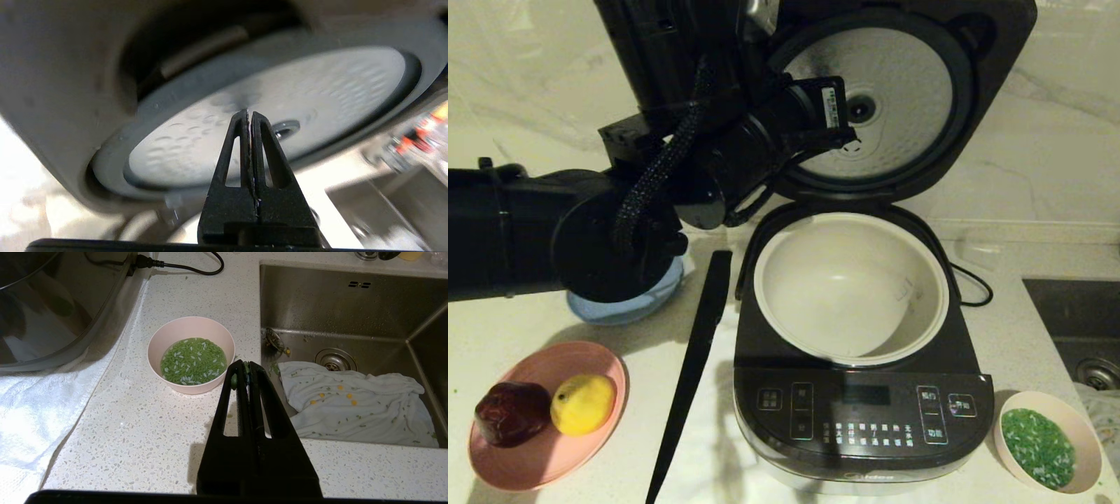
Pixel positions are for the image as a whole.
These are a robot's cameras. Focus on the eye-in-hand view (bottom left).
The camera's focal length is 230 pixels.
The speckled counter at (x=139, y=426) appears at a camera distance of 31.7 centimetres.
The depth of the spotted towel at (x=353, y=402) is 54.6 centimetres.
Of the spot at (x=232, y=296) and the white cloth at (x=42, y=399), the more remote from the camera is the spot at (x=232, y=296).
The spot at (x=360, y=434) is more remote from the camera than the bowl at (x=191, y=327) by 17.4 centimetres.
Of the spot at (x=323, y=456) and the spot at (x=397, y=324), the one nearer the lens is the spot at (x=323, y=456).
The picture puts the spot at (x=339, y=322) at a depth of 61.4 centimetres.
